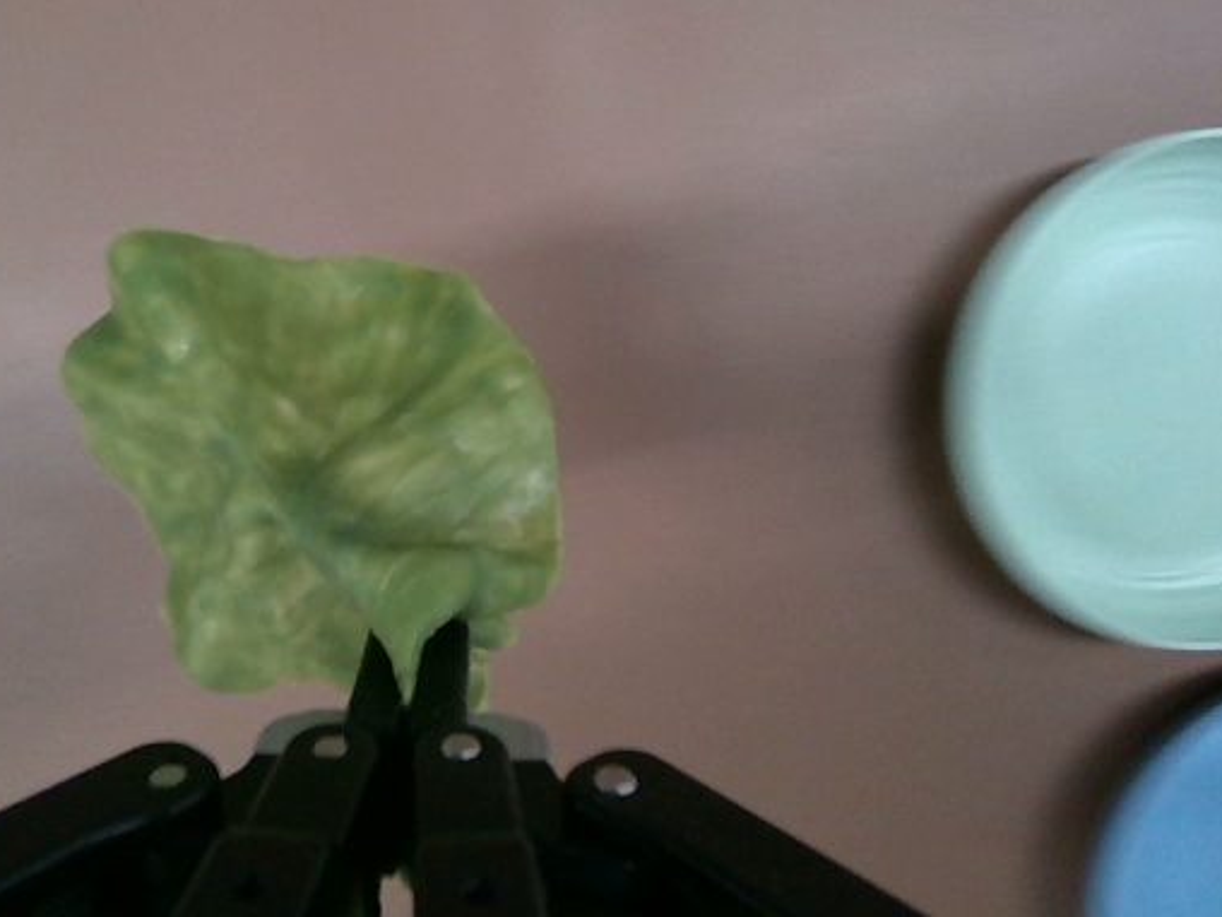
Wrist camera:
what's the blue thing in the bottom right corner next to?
the blue thing is next to the mint green round dish.
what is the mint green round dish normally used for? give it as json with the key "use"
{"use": "holding or serving food"}
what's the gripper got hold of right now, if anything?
a green lettuce leaf
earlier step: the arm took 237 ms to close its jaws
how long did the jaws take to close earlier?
237 ms
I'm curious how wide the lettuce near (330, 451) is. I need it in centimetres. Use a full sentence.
From the image, the width of the lettuce near (330, 451) is estimated at 8 cm.
